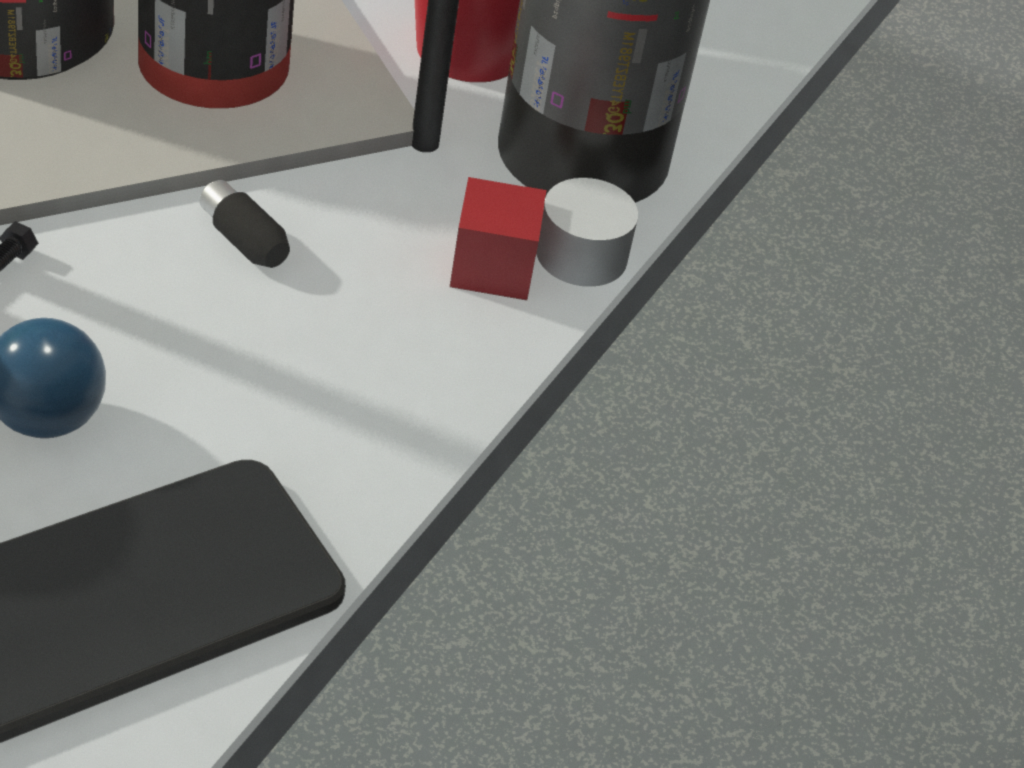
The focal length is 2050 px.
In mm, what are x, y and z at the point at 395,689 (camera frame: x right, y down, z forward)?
(-85, 222, 1494)

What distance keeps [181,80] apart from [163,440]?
188 millimetres

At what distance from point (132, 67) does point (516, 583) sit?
0.774 m

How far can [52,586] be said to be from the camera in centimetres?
68.0

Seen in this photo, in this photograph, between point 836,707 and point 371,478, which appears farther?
point 836,707

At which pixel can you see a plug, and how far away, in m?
[245, 224], 0.806 m

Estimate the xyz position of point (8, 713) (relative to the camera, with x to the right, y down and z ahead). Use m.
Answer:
(-0.158, 0.103, 0.643)

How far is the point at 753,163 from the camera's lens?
3.061ft

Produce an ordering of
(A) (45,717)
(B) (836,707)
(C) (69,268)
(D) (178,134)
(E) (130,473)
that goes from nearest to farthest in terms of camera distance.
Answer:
1. (A) (45,717)
2. (E) (130,473)
3. (C) (69,268)
4. (D) (178,134)
5. (B) (836,707)

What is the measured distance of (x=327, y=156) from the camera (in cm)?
86.4

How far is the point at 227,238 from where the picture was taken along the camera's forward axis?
0.815m

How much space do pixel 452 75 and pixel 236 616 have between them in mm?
325

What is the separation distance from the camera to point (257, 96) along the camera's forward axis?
873 millimetres

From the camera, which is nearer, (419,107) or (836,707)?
(419,107)

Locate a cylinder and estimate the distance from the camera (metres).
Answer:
[586, 232], 0.817 metres

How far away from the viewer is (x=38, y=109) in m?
0.852

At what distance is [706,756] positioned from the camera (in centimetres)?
148.9

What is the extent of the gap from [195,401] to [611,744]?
2.599ft

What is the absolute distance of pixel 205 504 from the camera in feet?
2.343
